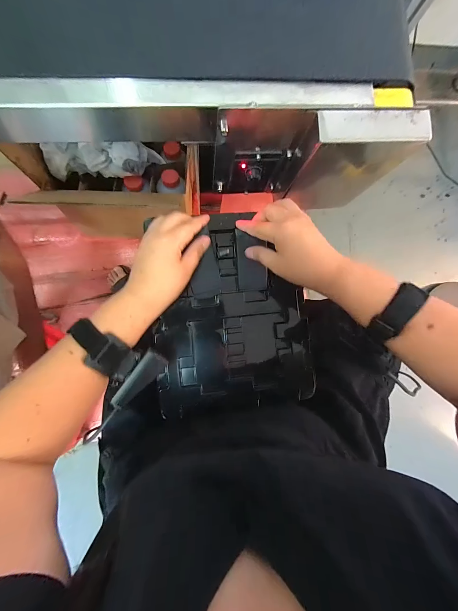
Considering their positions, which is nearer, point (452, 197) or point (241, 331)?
point (241, 331)

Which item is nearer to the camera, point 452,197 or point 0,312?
point 0,312

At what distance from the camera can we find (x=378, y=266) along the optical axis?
120.6 centimetres

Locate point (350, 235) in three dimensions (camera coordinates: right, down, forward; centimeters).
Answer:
(57.6, -33.3, 118.3)

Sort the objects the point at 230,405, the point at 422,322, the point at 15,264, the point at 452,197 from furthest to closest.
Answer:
1. the point at 452,197
2. the point at 15,264
3. the point at 230,405
4. the point at 422,322

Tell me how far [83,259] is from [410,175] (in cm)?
143.9

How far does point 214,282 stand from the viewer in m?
0.356

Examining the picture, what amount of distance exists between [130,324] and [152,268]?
63mm

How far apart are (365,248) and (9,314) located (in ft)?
4.374

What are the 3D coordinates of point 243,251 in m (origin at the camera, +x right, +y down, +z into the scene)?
(0.020, -0.075, 0.343)

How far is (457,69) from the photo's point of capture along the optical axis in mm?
1129

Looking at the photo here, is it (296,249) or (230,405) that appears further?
(230,405)

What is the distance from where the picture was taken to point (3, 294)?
50.2cm

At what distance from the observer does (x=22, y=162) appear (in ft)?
1.969

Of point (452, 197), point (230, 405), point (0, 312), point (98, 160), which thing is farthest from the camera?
point (452, 197)

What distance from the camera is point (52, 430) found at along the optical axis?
0.703ft

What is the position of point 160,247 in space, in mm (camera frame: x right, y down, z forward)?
(-74, -63, 271)

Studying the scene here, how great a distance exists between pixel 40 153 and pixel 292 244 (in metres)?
0.753

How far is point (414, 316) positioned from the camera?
238 mm

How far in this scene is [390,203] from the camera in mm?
1162

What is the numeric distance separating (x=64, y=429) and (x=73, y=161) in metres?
0.717

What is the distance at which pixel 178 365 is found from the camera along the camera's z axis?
343 millimetres

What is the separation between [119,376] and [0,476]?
11.1 cm
